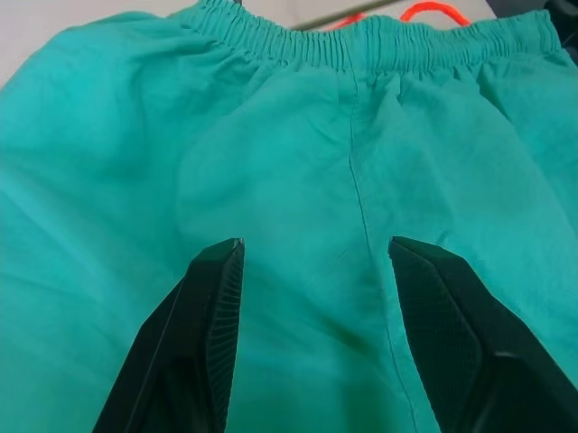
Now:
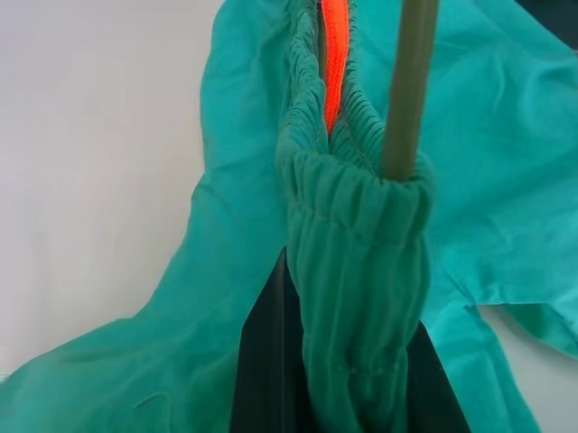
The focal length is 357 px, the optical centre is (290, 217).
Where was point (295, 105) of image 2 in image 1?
moved
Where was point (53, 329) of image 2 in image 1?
out of view
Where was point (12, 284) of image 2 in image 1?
out of view
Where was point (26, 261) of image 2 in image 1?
out of view
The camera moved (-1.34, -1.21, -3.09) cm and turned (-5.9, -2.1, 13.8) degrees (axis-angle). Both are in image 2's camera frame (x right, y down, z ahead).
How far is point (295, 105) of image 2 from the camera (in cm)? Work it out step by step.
Same point in image 1: it moved, so can't triangulate
Depth by eye ≈ 8.1 cm
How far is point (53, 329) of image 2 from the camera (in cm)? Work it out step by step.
Same point in image 1: out of view, so can't triangulate
Depth by eye ≈ 17.8 cm
